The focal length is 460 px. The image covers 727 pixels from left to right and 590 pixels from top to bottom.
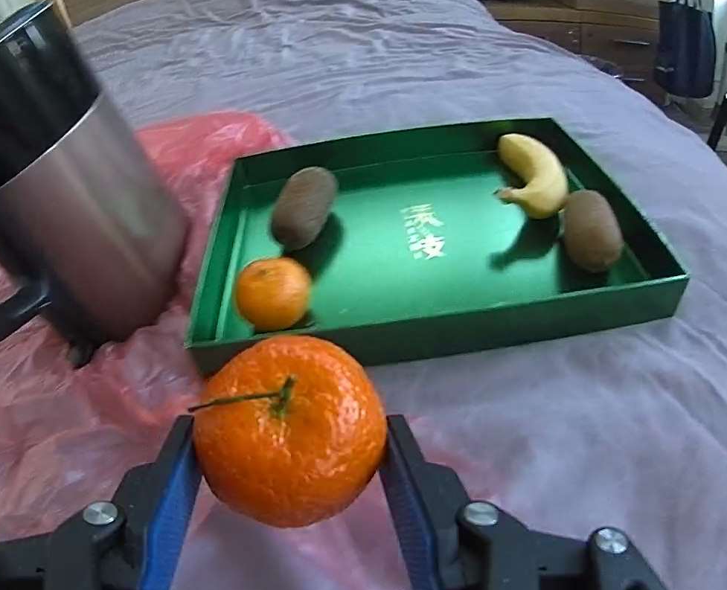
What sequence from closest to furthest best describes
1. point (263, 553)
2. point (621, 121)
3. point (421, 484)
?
point (421, 484)
point (263, 553)
point (621, 121)

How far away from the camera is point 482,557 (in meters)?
0.07

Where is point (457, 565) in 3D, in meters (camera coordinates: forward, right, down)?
(0.071, 0.019, 0.048)

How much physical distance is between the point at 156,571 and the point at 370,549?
118mm

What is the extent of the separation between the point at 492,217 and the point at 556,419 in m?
0.17

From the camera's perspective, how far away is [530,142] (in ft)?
1.14

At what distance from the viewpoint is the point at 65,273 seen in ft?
0.81

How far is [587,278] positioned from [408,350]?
13.3 centimetres

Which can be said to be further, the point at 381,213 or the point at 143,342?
the point at 381,213

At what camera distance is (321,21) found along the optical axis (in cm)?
84.0

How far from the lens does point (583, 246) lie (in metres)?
0.27

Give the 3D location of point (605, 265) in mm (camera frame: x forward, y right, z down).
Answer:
(261, 154, -19)

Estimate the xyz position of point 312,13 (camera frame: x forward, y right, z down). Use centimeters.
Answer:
(91.6, -9.3, -65.3)

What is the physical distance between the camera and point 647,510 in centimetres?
16.2

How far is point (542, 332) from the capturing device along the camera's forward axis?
0.779ft

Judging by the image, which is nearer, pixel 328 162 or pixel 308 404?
pixel 308 404

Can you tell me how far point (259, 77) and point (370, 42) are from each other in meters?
0.20

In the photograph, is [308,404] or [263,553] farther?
[263,553]

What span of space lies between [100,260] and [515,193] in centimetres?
27.7

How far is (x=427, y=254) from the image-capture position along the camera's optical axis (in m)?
0.31

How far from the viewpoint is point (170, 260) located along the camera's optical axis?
1.001ft

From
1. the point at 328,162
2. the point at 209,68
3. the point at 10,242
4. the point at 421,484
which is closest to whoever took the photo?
the point at 421,484

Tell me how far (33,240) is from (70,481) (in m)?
0.14
